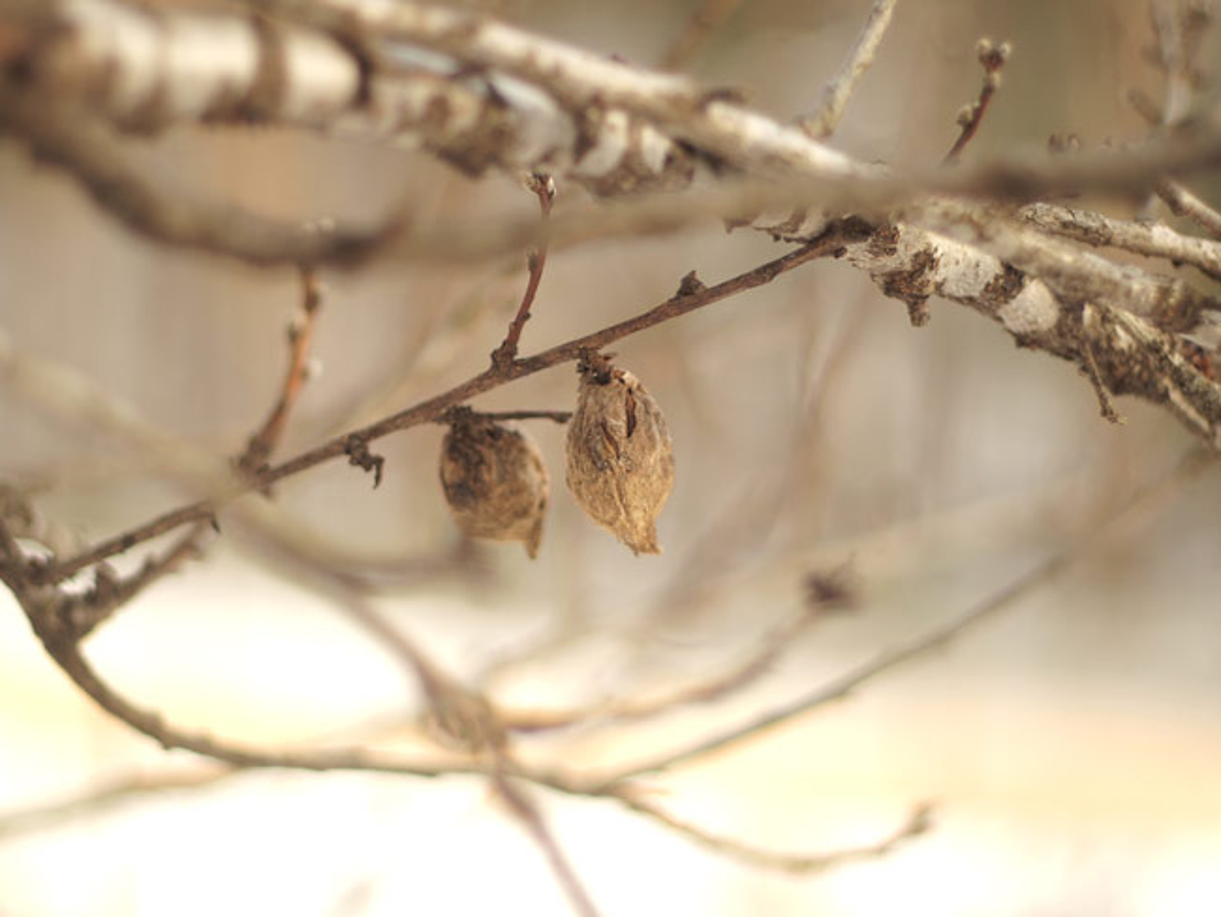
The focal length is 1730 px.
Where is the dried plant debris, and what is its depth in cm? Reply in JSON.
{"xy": [618, 453], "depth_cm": 20.6}
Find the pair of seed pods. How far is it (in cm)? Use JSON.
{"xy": [594, 465], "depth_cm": 20.7}
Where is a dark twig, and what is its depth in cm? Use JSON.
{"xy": [472, 389], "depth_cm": 19.1}
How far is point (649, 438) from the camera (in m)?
0.208
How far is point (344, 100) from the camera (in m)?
0.157
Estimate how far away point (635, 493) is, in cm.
21.0
